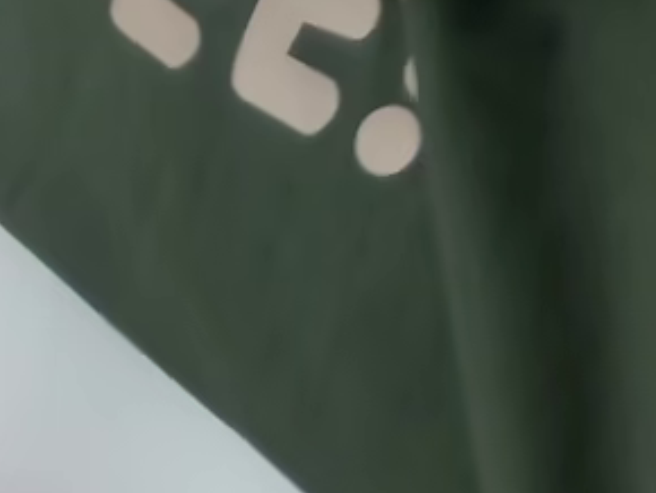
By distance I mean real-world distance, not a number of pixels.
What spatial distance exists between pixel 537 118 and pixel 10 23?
15.4cm

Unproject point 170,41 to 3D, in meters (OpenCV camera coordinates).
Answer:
(-0.035, -0.046, 0.308)

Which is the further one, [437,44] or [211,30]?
[211,30]

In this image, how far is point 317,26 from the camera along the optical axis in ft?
0.926

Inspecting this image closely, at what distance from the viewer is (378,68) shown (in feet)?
0.889

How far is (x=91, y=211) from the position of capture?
1.032 ft

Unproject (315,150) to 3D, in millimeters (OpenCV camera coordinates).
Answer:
(-3, -20, 279)

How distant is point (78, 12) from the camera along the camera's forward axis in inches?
13.11

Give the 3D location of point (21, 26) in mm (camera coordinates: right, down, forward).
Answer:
(-77, -56, 342)

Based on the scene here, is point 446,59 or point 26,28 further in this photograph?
point 26,28

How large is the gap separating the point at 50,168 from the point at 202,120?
48 mm

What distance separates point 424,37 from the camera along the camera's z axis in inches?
10.36

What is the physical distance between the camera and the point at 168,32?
1.013ft

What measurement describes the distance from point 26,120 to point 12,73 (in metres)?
0.015

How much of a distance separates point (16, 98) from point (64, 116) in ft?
0.063

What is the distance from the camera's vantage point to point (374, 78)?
27.1 centimetres

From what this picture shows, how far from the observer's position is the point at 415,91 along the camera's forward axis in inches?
10.47

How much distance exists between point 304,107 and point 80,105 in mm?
70

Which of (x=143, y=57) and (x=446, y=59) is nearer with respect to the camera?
(x=446, y=59)

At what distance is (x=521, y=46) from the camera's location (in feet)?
0.850
